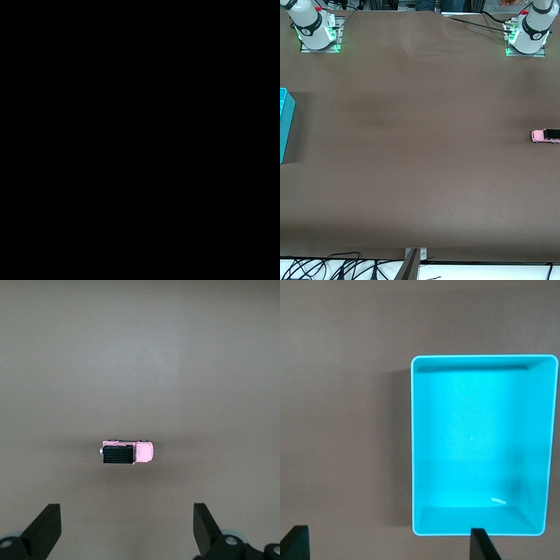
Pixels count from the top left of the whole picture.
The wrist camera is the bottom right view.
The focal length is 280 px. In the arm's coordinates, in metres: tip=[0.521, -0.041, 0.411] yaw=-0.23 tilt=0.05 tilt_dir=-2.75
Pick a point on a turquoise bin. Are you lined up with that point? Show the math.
Turquoise bin: pixel (482, 357)
Spot straight below the gripper: (411, 432)
Offset right in the picture ≈ 0.117 m
Offset up in the picture ≈ 0.137 m
Picture right, in the arm's axes = (cos(yaw), sin(yaw)) = (cos(-0.23), sin(-0.23)) = (0.974, -0.228)
Picture up, in the arm's axes = (-sin(yaw), cos(yaw)) = (0.228, 0.974)
Move = offset right * picture right + offset up * picture up = 0.117 * (0.974, -0.228) + 0.137 * (0.228, 0.974) = (0.145, 0.107) m
Goal = tip + move = (0.521, -0.041) + (0.145, 0.107) = (0.666, 0.066) m
Length of the move = sqrt(0.145^2 + 0.107^2) = 0.180 m
Lined up (within 0.02 m)? 0.180 >= 0.02, so no
